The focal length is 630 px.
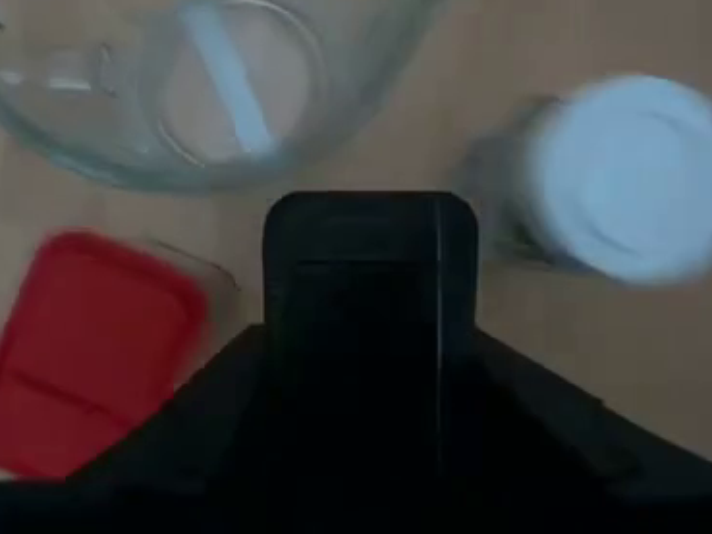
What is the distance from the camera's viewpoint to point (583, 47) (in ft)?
0.809

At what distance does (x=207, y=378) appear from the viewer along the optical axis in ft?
0.263

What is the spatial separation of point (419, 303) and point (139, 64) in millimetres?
192

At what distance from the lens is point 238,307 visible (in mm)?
236

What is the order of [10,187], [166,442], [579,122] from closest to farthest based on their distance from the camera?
[166,442]
[579,122]
[10,187]

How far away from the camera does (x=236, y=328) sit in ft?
0.775

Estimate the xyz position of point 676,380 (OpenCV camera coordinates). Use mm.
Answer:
(121, 43, 252)

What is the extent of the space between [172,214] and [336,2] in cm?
10.3

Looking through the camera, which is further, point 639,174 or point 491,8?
point 491,8

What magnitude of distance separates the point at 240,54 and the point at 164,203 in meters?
0.064

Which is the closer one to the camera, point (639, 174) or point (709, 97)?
point (639, 174)

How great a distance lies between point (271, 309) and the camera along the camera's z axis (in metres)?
0.082

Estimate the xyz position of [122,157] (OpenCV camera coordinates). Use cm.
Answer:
(-8.9, -4.2, 23.1)

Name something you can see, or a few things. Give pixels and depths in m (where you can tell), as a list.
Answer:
- red tin [82,353]: 0.154 m
- glass vessel [184,74]
- white-lidded clear jar [637,176]

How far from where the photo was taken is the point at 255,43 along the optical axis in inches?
9.25

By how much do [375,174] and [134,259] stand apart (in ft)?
0.361

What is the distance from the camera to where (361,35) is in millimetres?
239

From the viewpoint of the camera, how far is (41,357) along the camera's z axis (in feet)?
0.503
